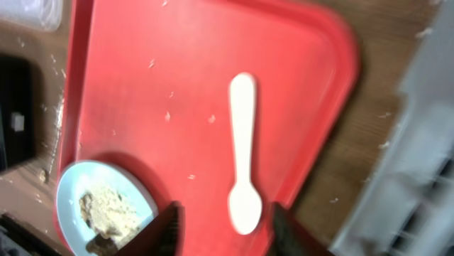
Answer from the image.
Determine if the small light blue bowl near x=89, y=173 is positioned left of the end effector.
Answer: Yep.
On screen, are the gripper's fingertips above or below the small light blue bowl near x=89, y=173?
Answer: Below.
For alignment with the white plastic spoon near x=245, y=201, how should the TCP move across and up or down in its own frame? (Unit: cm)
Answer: Right by 2.1 cm / down by 9.9 cm.
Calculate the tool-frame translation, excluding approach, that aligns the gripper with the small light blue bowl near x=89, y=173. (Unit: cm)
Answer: Left by 18.9 cm / down by 11.7 cm.
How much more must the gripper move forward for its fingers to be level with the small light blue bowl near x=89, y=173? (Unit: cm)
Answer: 18.8 cm.
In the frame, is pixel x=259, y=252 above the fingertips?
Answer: Nope.
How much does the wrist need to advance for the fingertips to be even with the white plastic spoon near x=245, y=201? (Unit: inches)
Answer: 4.5 in.
